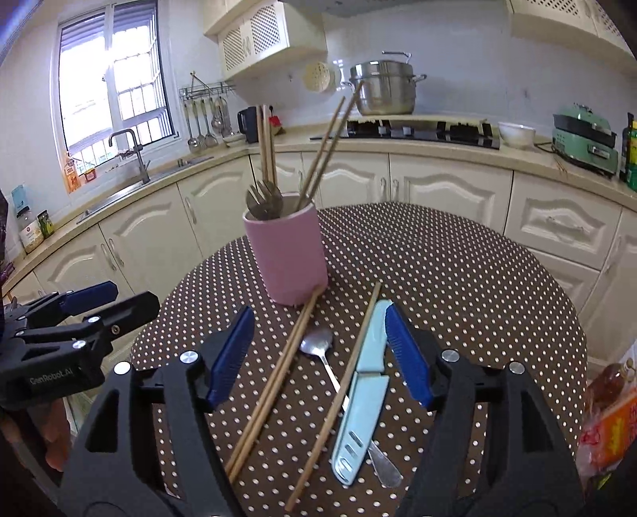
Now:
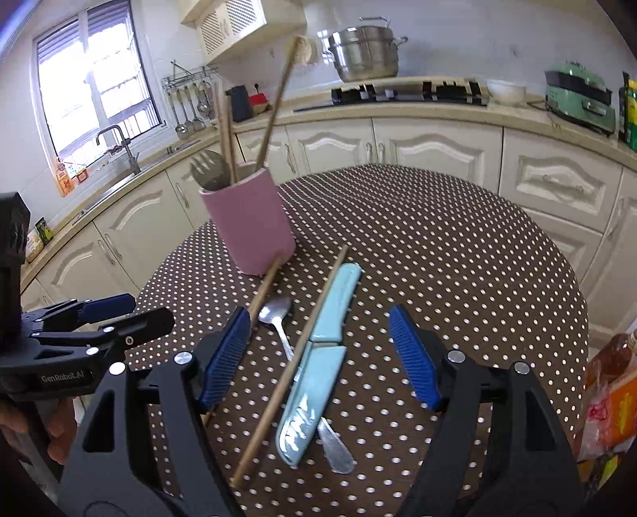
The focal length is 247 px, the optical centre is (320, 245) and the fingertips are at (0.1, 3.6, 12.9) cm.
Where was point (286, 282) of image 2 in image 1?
[323, 314]
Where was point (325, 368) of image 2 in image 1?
[371, 396]
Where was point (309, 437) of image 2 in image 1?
[361, 459]
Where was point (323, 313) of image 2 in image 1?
[365, 345]
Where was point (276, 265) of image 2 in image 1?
[314, 297]
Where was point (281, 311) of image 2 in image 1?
[324, 343]
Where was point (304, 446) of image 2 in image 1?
[357, 467]
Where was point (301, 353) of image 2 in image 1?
[349, 383]
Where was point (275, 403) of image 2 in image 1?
[326, 430]
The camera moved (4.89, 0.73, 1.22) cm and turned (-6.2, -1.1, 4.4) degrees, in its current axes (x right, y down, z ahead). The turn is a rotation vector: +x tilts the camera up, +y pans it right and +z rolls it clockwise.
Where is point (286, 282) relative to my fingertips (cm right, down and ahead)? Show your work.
Match in image 1: (323, 314)
Lens distortion: small
With the camera's turn undone = (323, 314) rotated by (6.2, 1.1, -4.4) degrees = (332, 285)
Parallax in x = 332 - 286 = 46 px
Pixels from centre = 332 - 320 = 12 px
Depth = (focal length * move right - pixels from centre * move ahead) / parallax = (247 * 4.89 - 12 * 1.22) / 46 = (1207.83 - 14.64) / 46 = 1193.19 / 46 = 25.9 cm
Right of the camera = (x - centre x) * depth / focal length = (286 - 320) * 25.9 / 247 = -3.6 cm
Down from the camera = (y - centre y) * depth / focal length = (282 - 245) * 25.9 / 247 = 3.9 cm
From the fingertips = (right, down, depth) - fingertips = (-3.6, 3.9, 25.9) - (0.1, 3.6, 12.9) = (-3.7, 0.3, 13.0) cm
Between the fingers? no
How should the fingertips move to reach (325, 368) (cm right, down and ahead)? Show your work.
Match in image 1: (371, 396)
Lens distortion: too large to triangulate
Depth: about 16.3 cm
Right of the camera: about 0.4 cm
Down from the camera: about 8.9 cm
From the fingertips = (right, down, depth) - fingertips = (0.4, 8.9, 16.3) - (0.1, 3.6, 12.9) = (0.3, 5.3, 3.4) cm
Between the fingers? no
